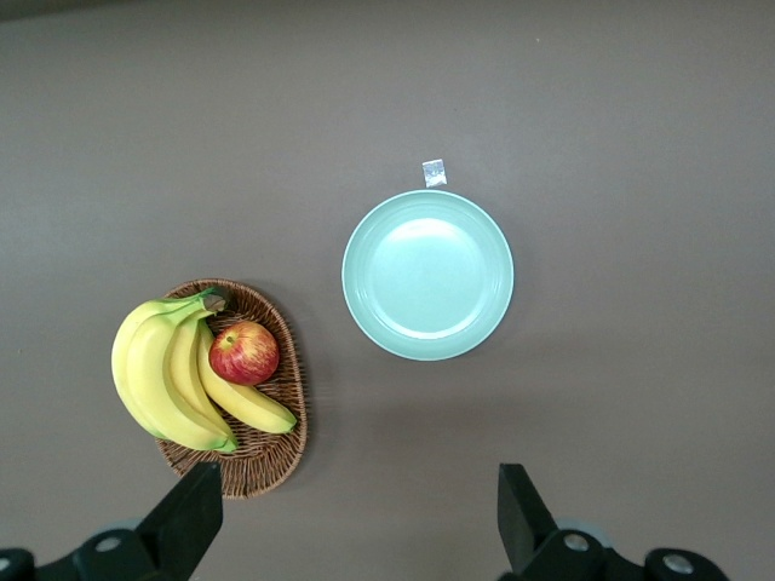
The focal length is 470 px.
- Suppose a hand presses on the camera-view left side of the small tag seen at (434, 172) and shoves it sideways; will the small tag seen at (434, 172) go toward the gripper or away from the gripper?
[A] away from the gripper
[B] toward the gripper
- [A]
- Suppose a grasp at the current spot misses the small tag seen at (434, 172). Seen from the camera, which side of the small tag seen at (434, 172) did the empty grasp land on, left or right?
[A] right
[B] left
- [B]
